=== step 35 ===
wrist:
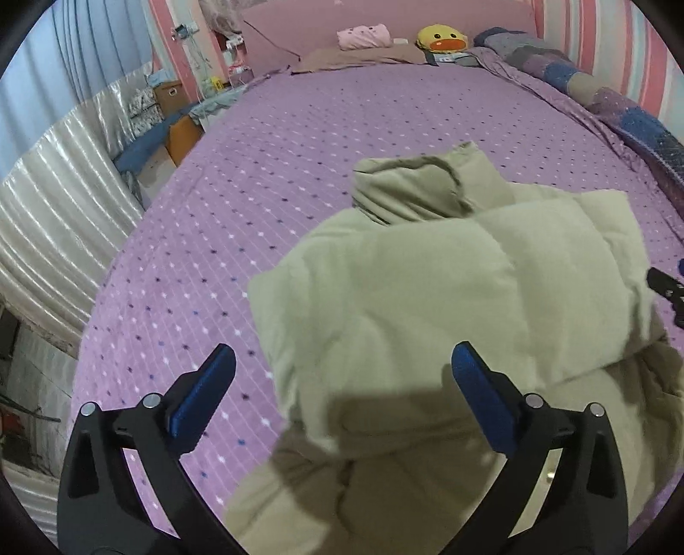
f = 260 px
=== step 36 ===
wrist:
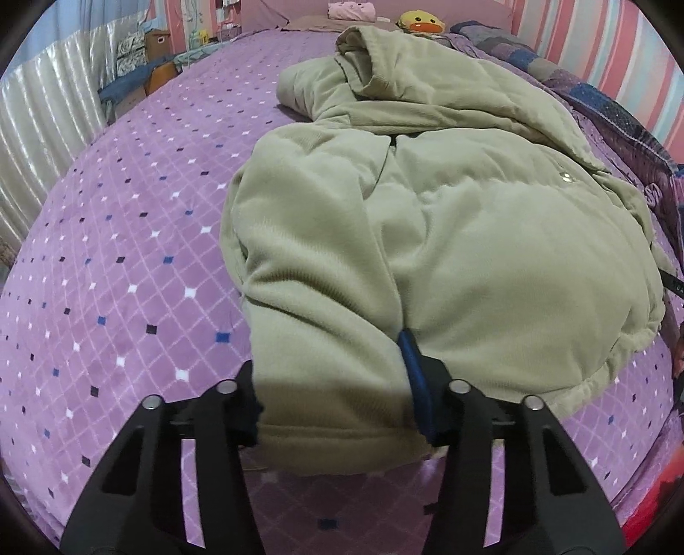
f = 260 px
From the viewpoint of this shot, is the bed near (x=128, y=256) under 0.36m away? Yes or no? yes
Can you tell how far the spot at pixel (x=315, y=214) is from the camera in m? 0.108m
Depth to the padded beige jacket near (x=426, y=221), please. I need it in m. 0.123m
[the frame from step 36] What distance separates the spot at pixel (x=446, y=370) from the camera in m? 0.087m
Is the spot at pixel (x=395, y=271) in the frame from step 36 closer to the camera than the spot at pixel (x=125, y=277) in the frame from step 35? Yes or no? yes
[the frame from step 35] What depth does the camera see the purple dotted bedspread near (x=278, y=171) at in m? 0.481m
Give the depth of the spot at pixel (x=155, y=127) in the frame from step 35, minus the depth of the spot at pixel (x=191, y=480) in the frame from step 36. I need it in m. 1.130m
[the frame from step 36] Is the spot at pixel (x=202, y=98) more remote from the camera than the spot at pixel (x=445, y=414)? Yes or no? yes
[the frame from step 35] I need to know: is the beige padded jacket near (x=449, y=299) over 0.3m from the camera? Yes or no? no
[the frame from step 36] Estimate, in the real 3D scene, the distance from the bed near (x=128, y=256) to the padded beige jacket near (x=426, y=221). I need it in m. 0.212m
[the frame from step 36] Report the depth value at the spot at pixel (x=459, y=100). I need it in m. 0.186m
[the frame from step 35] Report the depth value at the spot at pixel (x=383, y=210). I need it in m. 0.298m
